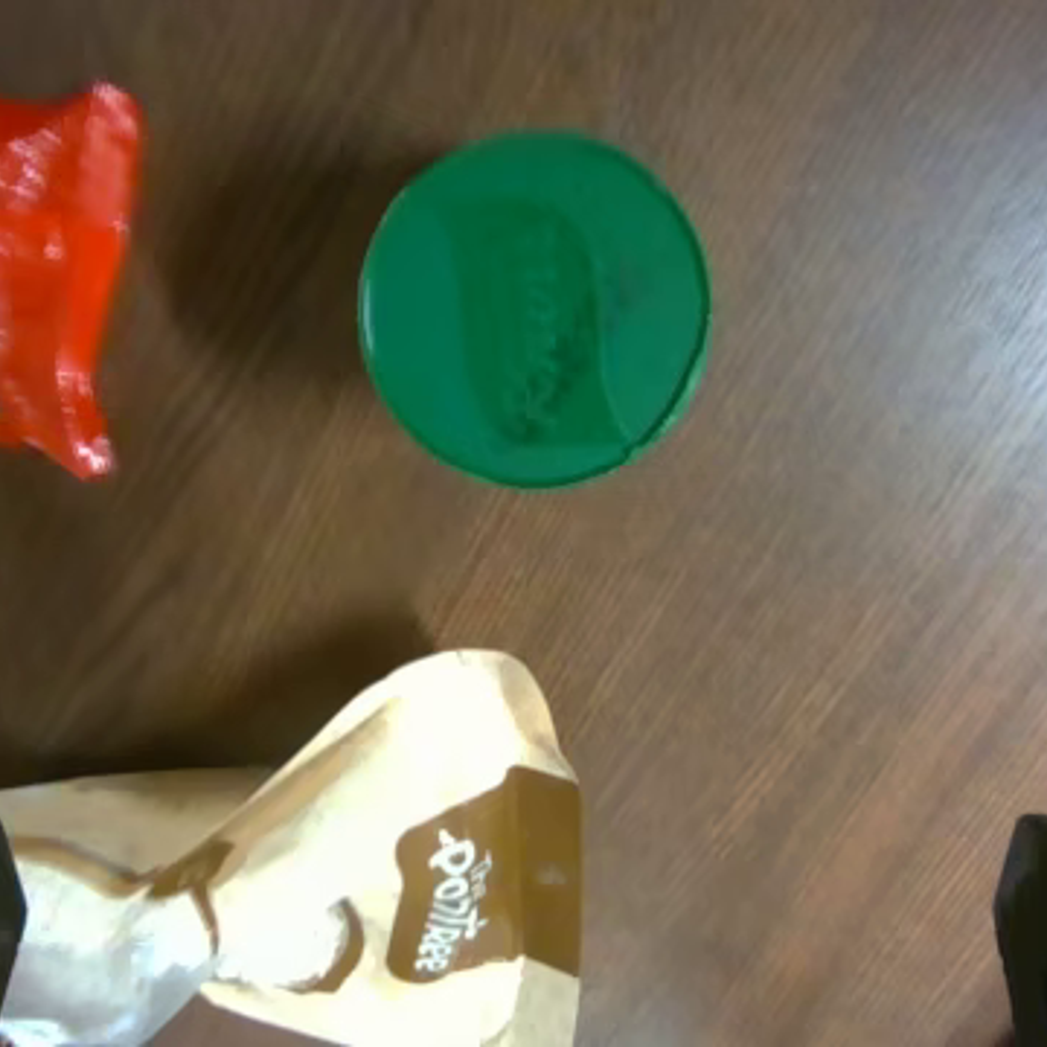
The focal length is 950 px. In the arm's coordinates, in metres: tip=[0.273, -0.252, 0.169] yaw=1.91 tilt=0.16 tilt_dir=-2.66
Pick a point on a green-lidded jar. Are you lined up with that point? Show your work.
Green-lidded jar: at (536, 309)
Spot straight below the gripper: (537, 476)
Error right in the image ≈ 0.001 m
Error up in the image ≈ 0.050 m
Image right, in the arm's axes = (cos(yaw), sin(yaw)) = (cos(1.91), sin(1.91)) = (-0.333, 0.943)
Image up, in the arm's axes = (-sin(yaw), cos(yaw)) = (-0.943, -0.333)
Move = error right * image right + error up * image up = 0.001 * (-0.333, 0.943) + 0.050 * (-0.943, -0.333) = (-0.047, -0.016) m
Target = tip + move = (0.273, -0.252) + (-0.047, -0.016) = (0.226, -0.268) m
Length of the move = sqrt((-0.047)^2 + (-0.016)^2) = 0.050 m
Lined up (within 0.02 m)? 0.050 >= 0.02, so no
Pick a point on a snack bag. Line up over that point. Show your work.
Snack bag: at (341, 891)
Spot straight below the gripper: (537, 476)
Error right in the image ≈ -0.047 m
Error up in the image ≈ -0.092 m
Image right, in the arm's axes = (cos(yaw), sin(yaw)) = (cos(1.91), sin(1.91)) = (-0.333, 0.943)
Image up, in the arm's axes = (-sin(yaw), cos(yaw)) = (-0.943, -0.333)
Move = error right * image right + error up * image up = -0.047 * (-0.333, 0.943) + (-0.092) * (-0.943, -0.333) = (0.102, -0.014) m
Target = tip + move = (0.273, -0.252) + (0.102, -0.014) = (0.375, -0.266) m
Length of the move = sqrt(0.102^2 + (-0.014)^2) = 0.103 m
Lined up already (within 0.02 m)? 0.103 >= 0.02, so no
